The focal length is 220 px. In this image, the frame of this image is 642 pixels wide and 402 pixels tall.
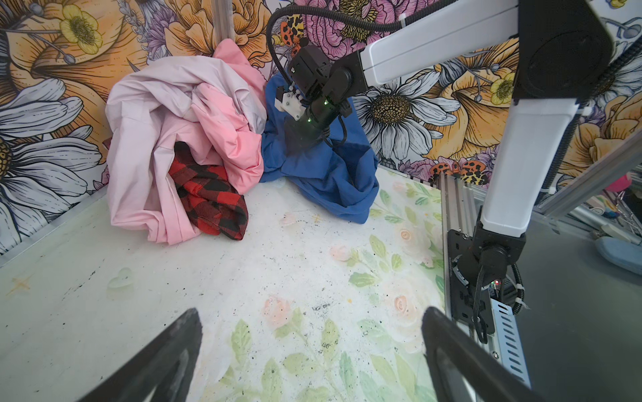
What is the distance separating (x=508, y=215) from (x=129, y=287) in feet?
1.971

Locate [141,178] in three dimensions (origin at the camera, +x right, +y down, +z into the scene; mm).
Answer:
(-277, -23, 365)

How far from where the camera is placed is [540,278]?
0.485 m

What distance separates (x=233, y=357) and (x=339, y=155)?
0.408 meters

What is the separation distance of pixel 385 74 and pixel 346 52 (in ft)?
1.005

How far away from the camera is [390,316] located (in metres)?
0.392

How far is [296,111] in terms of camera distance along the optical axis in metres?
0.484

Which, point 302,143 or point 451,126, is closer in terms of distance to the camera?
point 302,143

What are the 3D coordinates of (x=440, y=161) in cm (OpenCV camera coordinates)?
(37.7, -9.0, 66.8)

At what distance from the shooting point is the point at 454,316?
1.337ft

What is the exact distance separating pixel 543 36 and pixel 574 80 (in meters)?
0.053

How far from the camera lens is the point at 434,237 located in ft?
1.707

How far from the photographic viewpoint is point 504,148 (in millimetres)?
301

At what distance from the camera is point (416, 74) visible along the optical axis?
55.7cm

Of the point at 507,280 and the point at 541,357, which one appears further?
the point at 507,280

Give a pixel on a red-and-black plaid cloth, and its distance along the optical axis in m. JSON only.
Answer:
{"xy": [208, 194], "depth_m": 0.440}

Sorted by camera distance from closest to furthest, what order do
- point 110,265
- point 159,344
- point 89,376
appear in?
1. point 159,344
2. point 89,376
3. point 110,265

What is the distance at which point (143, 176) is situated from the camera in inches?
14.40
